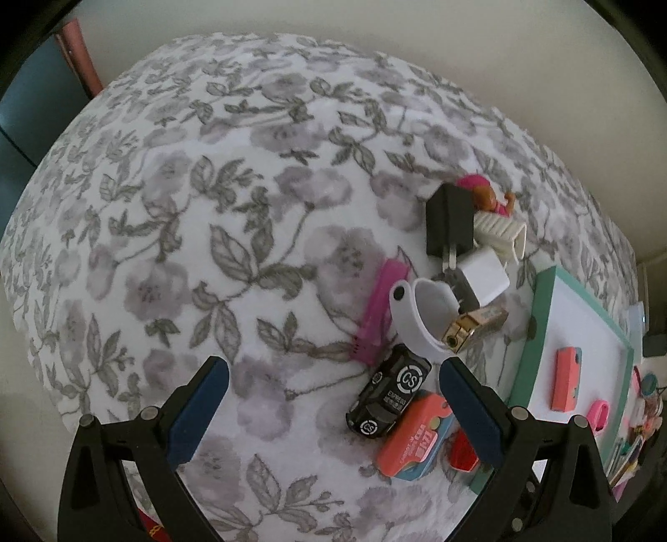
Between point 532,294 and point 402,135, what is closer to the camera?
point 532,294

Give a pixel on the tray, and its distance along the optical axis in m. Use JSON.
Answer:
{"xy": [531, 333], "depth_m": 0.183}

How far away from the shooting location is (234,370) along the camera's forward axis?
168 mm

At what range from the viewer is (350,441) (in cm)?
16.2

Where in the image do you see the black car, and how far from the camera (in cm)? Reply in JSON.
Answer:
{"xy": [389, 391], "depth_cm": 14.9}

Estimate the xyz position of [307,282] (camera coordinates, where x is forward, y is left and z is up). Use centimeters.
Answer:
(18.8, 1.8, 0.3)

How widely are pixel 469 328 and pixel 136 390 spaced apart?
0.254m

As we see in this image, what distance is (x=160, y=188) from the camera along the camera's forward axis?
199 millimetres

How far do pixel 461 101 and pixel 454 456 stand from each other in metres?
0.434

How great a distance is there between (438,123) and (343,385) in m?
0.300

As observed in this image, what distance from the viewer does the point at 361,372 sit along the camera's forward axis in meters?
0.175

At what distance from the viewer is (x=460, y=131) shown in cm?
24.5

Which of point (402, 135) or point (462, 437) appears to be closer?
point (462, 437)

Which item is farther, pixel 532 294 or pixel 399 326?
pixel 532 294

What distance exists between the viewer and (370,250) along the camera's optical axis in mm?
198

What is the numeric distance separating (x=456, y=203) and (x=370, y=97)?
0.191 m

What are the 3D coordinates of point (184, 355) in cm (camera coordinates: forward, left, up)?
(16.7, 11.3, -5.3)

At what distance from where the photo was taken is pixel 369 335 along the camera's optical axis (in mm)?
174

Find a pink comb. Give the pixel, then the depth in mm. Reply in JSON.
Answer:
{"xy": [377, 310], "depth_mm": 180}

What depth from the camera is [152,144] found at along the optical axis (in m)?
0.214

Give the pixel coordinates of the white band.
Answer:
(420, 316)
